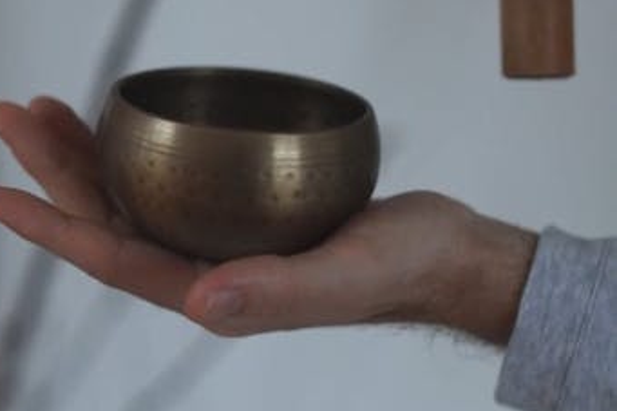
Of the spot at [469, 15] and the spot at [283, 102], which lies nearer to the camera?
Answer:
the spot at [283, 102]
200 centimetres: is the spot at [219, 104] farther than that from the camera? (yes/no)
Answer:
no
Could you estimate how far the brass singing bowl located at [236, 158] is from the camera? Roughly is fine. Don't use digits.
Answer:
ninety-one centimetres
From this vantage point, how far off is the spot at [456, 86]? Roughly is fine. Don't use digits.
Answer:
one hundred thirty-two centimetres
